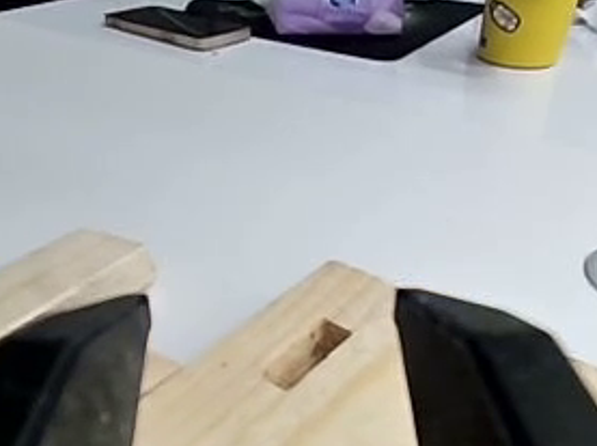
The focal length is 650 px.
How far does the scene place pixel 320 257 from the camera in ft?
0.963

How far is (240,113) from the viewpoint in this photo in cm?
45.6

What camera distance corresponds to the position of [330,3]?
24.64 inches

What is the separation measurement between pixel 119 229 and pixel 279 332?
12.8 cm

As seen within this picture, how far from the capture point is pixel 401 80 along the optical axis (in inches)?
21.19

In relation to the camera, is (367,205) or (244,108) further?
(244,108)

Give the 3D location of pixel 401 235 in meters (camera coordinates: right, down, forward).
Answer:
(0.049, 0.007, 0.315)

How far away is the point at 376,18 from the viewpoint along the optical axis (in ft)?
2.080

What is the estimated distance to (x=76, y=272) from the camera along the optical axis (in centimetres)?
24.0

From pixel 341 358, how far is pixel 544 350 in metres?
0.131

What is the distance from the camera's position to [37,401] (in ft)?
0.211

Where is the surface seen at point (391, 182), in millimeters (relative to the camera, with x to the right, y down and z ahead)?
(50, -22, 367)

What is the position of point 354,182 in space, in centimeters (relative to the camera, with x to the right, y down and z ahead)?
(3.0, -2.2, 36.5)

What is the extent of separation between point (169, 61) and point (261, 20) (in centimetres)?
15.6

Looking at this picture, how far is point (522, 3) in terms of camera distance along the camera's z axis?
0.550m

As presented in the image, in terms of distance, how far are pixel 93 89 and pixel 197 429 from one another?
1.228 ft

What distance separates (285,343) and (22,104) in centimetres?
33.0

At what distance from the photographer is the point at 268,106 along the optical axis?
0.472m

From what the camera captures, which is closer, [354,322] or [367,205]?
[354,322]

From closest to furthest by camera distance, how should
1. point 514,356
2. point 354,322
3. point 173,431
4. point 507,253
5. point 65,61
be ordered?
point 514,356 → point 173,431 → point 354,322 → point 507,253 → point 65,61

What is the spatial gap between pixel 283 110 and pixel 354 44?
0.632ft

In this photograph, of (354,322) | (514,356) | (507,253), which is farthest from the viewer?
(507,253)
